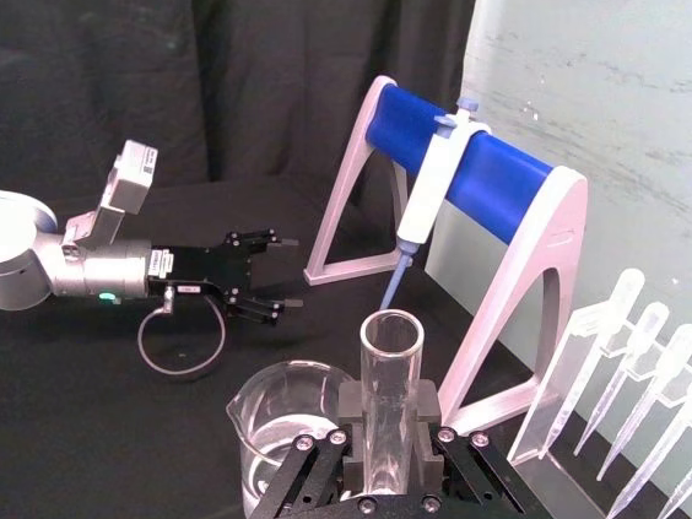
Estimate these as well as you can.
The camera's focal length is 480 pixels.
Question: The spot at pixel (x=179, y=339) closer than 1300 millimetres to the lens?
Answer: yep

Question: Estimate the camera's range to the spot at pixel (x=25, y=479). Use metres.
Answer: 0.403 metres

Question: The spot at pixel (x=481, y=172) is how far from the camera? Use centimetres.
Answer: 42.0 centimetres

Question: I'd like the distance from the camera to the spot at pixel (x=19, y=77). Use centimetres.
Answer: 67.5 centimetres

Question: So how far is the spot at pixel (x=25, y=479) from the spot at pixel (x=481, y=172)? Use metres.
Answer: 0.463 metres

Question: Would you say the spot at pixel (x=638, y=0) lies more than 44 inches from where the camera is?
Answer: nope

